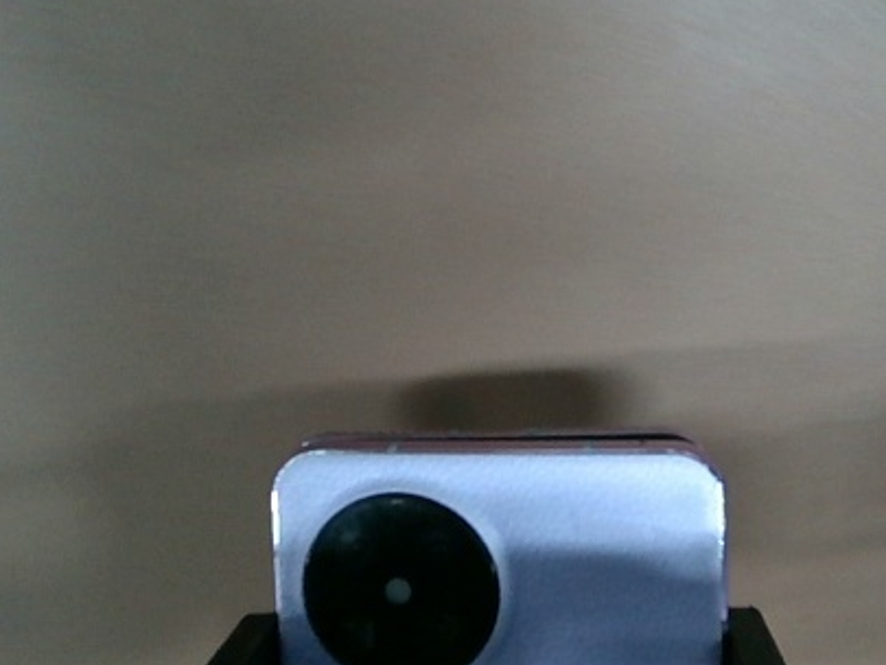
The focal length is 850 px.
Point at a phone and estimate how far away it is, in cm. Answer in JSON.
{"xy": [502, 602], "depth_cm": 13.0}
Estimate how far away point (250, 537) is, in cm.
18.5
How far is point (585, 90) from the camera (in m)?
0.155
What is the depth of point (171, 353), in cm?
16.8
